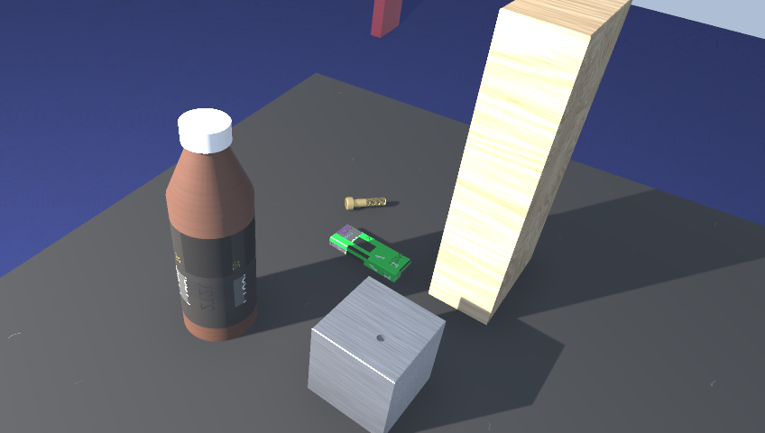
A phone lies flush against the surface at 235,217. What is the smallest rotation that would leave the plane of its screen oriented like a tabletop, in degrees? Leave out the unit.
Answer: 90
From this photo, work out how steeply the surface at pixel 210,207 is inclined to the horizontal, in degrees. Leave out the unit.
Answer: 67
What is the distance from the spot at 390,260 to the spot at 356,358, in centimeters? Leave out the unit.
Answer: 15.8
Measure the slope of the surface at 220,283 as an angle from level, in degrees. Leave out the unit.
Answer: 90
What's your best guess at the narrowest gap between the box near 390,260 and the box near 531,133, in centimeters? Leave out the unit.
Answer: 2.9
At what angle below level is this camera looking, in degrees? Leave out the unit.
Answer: 39
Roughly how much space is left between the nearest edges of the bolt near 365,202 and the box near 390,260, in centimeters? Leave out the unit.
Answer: 2.9
